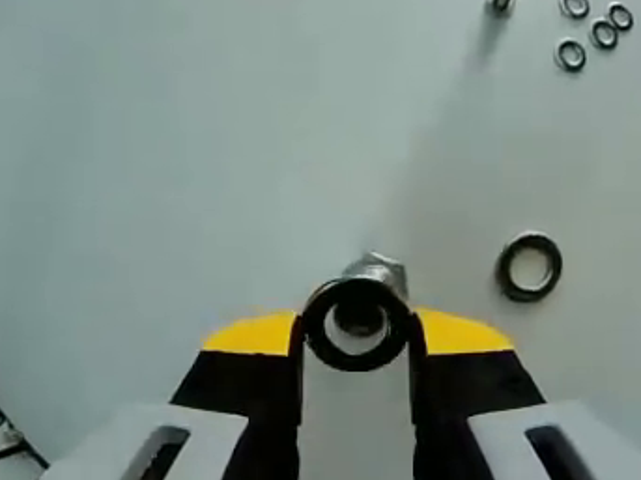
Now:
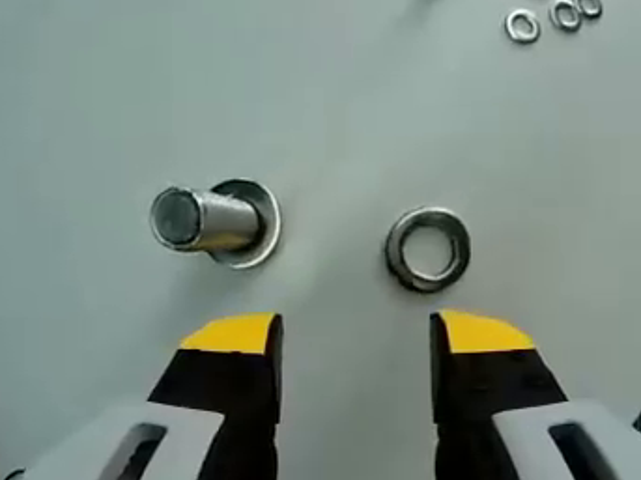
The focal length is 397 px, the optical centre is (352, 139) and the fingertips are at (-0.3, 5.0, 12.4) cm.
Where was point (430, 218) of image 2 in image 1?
[528, 240]
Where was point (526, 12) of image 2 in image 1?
[570, 38]
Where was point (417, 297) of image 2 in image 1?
[524, 304]
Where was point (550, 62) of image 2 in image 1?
[598, 83]
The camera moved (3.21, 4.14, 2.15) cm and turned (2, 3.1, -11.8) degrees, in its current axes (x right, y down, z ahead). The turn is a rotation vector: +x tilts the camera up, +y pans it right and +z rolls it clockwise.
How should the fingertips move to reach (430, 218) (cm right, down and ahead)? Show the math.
In image 1: (528, 240)
Lens distortion: too large to triangulate
Estimated depth ≈ 16.4 cm
Right of the camera ≈ 3.3 cm
Down from the camera ≈ 3.4 cm
Offset = (right, down, depth) − fingertips = (3.3, 3.4, 16.4) − (-0.3, 5.0, 12.4) = (3.6, -1.6, 4.0) cm
Between the fingers? no
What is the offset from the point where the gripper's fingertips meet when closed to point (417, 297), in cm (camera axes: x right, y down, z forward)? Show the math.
In image 1: (524, 304)
Lens distortion: too large to triangulate
Estimated depth ≈ 15.8 cm
Right of the camera ≈ 2.8 cm
Down from the camera ≈ 6.8 cm
Offset = (right, down, depth) − fingertips = (2.8, 6.8, 15.8) − (-0.3, 5.0, 12.4) = (3.1, 1.8, 3.4) cm
Between the fingers? no
